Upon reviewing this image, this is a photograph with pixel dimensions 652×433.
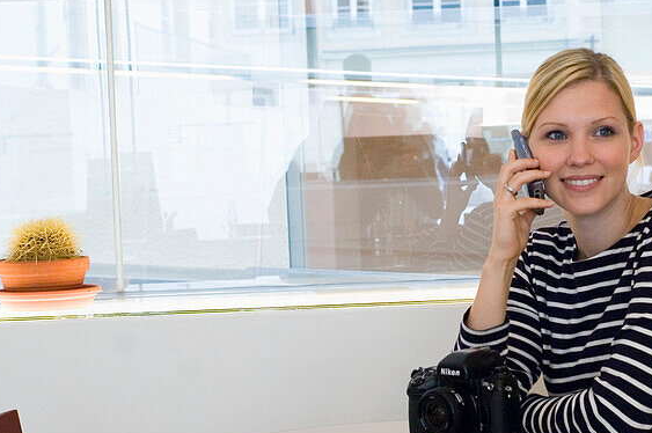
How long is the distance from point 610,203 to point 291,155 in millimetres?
1422

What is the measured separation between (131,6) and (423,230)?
1105mm

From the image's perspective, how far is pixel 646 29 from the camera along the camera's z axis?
3238mm

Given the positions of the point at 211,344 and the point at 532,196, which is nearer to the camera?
the point at 532,196

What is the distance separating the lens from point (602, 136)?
2.10m

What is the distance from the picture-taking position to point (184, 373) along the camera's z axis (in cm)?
304

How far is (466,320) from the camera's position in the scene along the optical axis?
220cm

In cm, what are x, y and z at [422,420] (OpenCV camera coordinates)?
(16, 35, 185)

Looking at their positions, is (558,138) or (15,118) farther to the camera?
(15,118)

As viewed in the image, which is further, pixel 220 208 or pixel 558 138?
pixel 220 208

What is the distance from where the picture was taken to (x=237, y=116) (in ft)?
10.9

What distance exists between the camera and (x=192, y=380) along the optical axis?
303 centimetres

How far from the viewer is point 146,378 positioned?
9.97 feet

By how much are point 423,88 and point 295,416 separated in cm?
104

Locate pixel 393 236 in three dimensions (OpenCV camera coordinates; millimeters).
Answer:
(202, 61, 3285)

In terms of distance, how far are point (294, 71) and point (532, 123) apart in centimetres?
128

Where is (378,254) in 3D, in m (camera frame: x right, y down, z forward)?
(0.16, 0.11, 3.29)

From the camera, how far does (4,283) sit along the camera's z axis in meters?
3.22

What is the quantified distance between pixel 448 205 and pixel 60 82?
122cm

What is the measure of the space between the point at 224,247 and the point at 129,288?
1.01 ft

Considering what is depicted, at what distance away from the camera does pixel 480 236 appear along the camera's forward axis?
10.7ft
